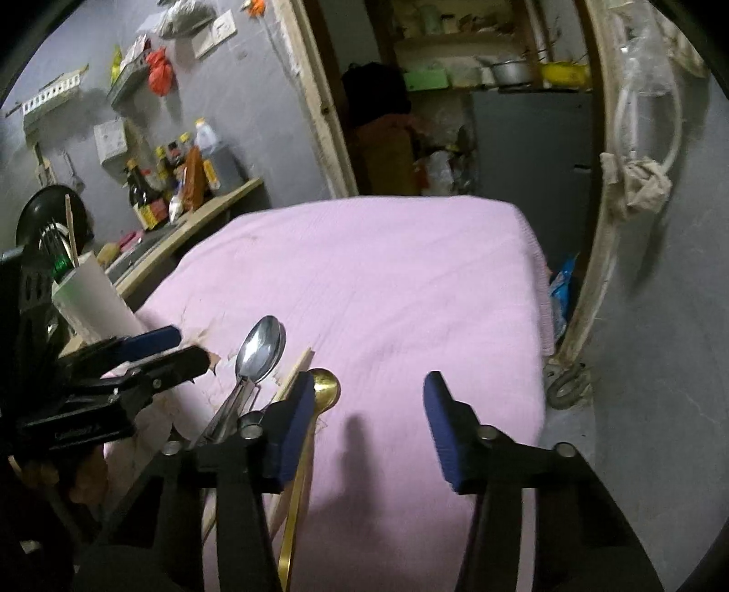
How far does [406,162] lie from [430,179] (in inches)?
6.47

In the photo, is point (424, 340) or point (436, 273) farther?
point (436, 273)

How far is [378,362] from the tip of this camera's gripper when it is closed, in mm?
42

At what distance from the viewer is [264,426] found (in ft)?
0.254

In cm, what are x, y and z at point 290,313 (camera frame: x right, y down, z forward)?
(-6.3, 0.6, 22.3)

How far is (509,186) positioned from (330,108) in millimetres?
654

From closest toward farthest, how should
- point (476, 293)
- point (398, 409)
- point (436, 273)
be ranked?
point (398, 409), point (476, 293), point (436, 273)

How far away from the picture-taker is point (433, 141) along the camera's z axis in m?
1.529

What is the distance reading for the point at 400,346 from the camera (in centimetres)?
17.6

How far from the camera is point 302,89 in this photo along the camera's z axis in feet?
1.692

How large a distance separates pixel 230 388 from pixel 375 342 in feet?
0.357

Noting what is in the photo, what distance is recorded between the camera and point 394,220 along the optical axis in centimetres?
29.8

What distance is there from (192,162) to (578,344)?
4.364ft

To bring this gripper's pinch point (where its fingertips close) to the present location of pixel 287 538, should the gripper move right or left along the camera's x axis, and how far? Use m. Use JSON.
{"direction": "left", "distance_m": 0.039}

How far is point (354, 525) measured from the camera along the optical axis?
0.102 m

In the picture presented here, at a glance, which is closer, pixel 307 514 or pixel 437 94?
pixel 307 514

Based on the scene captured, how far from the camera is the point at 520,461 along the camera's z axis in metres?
0.061

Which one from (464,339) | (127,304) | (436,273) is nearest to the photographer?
(464,339)

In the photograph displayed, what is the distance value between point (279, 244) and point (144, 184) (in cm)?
75.6

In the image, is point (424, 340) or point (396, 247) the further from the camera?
point (396, 247)

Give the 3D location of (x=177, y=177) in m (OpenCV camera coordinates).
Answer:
(-0.651, -0.446, 0.724)

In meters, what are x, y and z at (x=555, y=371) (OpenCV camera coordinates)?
(0.694, 0.238, 0.841)

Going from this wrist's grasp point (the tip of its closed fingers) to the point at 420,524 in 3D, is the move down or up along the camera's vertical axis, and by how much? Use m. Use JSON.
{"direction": "down", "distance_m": 0.062}

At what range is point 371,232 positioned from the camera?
287 mm

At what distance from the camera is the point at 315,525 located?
0.337 ft

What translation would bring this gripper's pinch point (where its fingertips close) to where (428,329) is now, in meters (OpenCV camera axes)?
(0.039, -0.022, 0.052)

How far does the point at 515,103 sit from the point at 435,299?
87.9 cm
